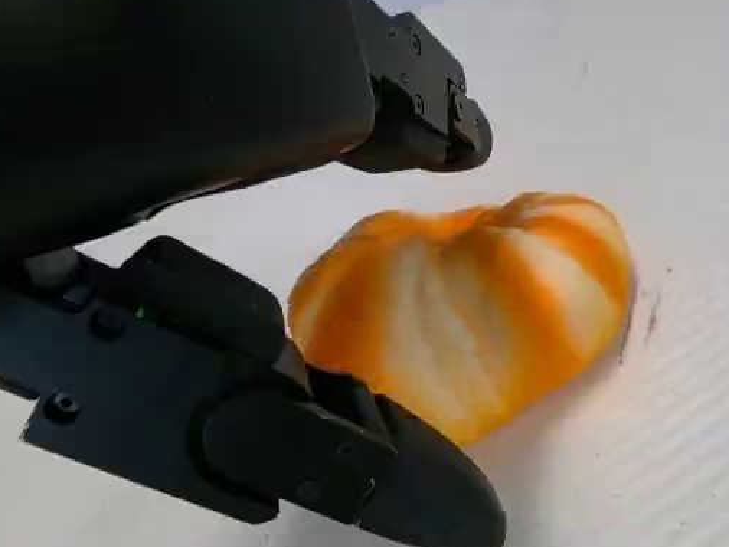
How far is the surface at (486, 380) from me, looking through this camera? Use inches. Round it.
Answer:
6 in
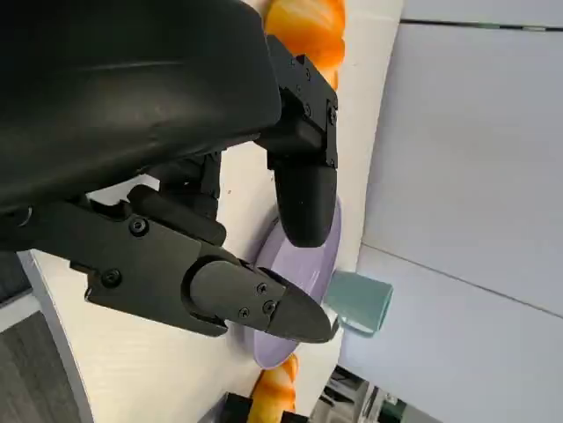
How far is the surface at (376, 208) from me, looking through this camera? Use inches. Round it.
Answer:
26 in
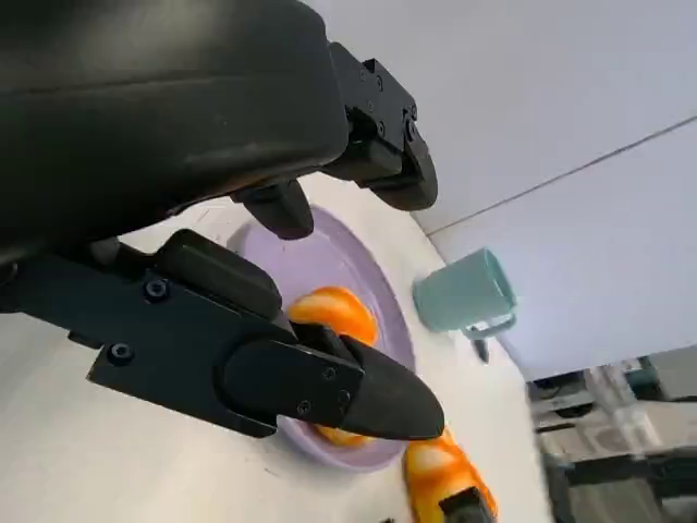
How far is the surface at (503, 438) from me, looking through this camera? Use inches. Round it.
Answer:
22 in
